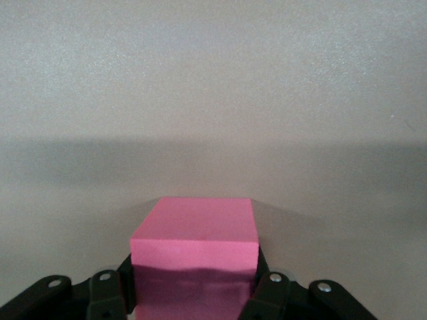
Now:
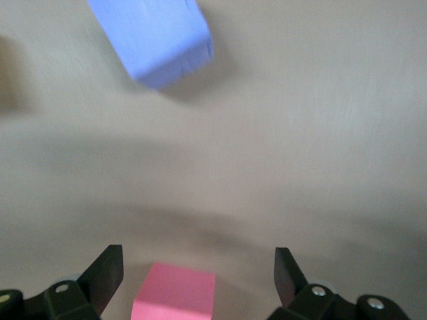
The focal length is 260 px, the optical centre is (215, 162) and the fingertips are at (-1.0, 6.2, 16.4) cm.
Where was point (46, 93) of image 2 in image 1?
out of view
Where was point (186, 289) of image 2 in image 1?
[210, 220]
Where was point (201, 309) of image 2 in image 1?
[239, 236]
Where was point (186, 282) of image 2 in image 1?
[209, 213]
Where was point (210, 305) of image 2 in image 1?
[252, 230]
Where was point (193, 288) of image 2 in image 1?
[221, 218]
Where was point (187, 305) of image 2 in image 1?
[216, 234]
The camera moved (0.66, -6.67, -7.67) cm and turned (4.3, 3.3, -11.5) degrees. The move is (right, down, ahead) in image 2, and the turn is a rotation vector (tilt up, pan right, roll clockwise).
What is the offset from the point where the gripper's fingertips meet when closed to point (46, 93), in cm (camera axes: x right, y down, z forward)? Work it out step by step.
In image 1: out of view, so can't triangulate
Estimated depth ≈ 23.0 cm
Right of the camera ≈ -15.2 cm
Down from the camera ≈ -6.3 cm
From the fingertips = (right, down, depth) - fingertips = (-15.2, -6.3, 23.0) - (-1.0, 6.2, 16.4) = (-14.2, -12.5, 6.6) cm
Between the fingers? no
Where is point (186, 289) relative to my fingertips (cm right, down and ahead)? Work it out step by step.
In image 1: (210, 220)
Lens distortion: small
With the camera's turn undone = (210, 220) rotated by (-4.3, -3.3, 11.5) degrees = (181, 237)
Disparity in y = 237 - 289 = -52 px
Pixels from centre = 237 - 162 = 75 px
Depth = (focal length · move down - pixels from centre · move ahead) / disparity = (260 · (-6.67) - 75 · (-7.67)) / (-52) = (-1734.2 - (-575.25)) / (-52) = -1158.95 / (-52) = 22.3 cm
Right of the camera = (x - centre x) · depth / focal length = (186 - 215) · 22.3 / 260 = -2.5 cm
Down from the camera = (y - centre y) · depth / focal length = (289 - 162) · 22.3 / 260 = 10.9 cm
From the fingertips = (right, down, depth) - fingertips = (-2.5, 10.9, 22.3) - (-1.0, 6.2, 16.4) = (-1.5, 4.7, 5.9) cm
Between the fingers? no
